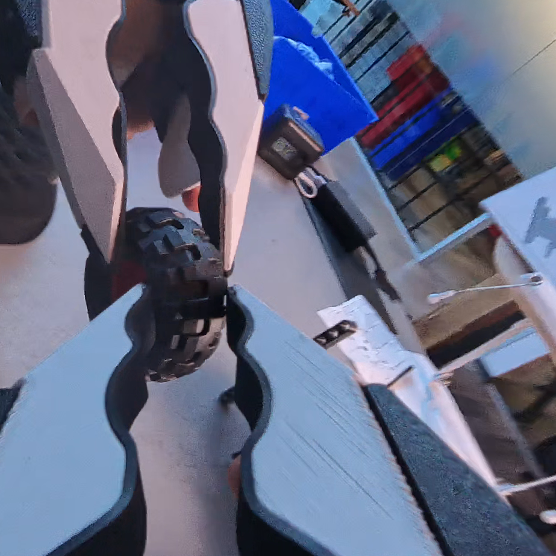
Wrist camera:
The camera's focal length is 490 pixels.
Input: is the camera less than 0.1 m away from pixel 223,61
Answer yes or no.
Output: no
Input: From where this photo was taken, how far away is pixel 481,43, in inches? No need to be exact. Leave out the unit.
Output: 189
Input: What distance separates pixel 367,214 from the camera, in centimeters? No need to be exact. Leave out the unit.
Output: 405
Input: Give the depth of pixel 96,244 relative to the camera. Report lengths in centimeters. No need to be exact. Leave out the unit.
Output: 14
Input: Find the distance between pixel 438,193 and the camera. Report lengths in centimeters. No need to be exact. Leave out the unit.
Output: 521
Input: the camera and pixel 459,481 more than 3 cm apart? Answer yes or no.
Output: yes
